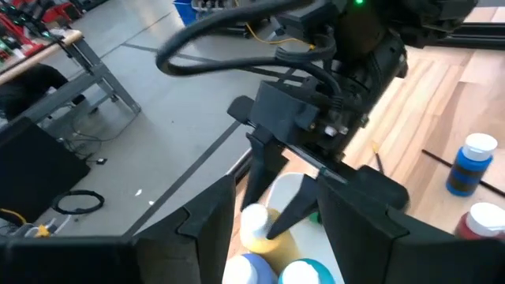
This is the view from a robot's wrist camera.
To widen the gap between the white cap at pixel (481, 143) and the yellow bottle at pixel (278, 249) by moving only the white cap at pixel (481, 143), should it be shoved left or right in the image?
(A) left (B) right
B
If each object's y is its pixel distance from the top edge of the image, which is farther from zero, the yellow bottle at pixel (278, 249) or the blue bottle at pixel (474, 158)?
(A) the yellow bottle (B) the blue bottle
A
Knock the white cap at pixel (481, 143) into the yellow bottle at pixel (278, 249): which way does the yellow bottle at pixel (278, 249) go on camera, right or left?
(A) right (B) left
B
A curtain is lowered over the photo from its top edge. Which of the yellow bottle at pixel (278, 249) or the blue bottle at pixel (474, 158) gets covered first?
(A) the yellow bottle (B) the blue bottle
B
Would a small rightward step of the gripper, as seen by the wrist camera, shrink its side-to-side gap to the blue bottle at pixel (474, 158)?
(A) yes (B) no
A
